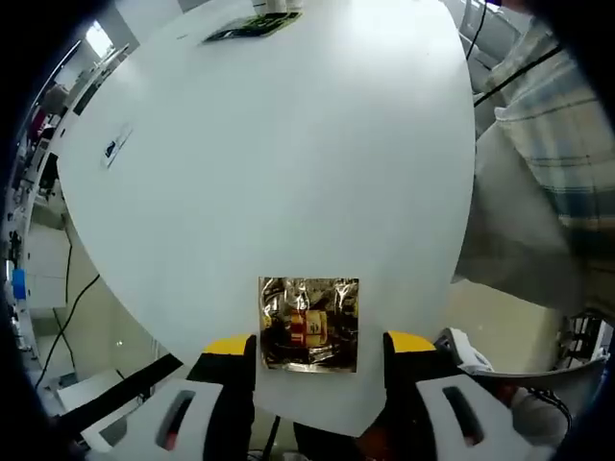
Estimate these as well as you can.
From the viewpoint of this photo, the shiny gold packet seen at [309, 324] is 12 centimeters away.
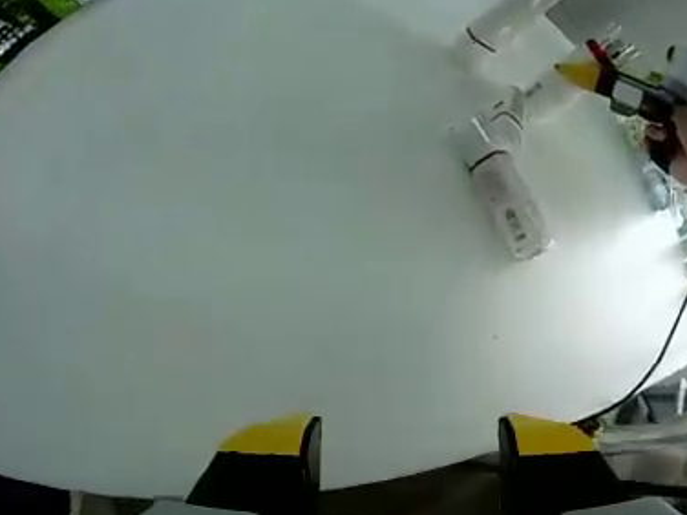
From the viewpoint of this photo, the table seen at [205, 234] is 16 centimeters away.
